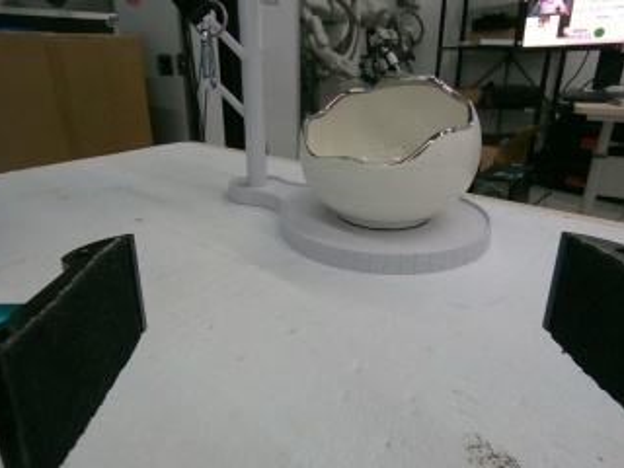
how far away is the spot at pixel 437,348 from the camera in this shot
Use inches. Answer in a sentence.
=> The spot at pixel 437,348 appears at a camera distance of 8.2 inches.
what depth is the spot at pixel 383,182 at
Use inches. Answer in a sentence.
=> In camera coordinates, the spot at pixel 383,182 has a depth of 10.8 inches.
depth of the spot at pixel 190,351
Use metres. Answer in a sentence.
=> The estimated depth of the spot at pixel 190,351 from the camera is 0.206 metres.
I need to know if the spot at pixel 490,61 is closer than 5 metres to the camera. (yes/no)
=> yes
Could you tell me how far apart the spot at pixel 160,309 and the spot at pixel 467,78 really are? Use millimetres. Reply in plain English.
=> Straight-line distance, the spot at pixel 160,309 to the spot at pixel 467,78: 3372 millimetres.
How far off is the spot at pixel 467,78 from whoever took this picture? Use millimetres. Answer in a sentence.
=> The distance between the lens and the spot at pixel 467,78 is 3150 millimetres.
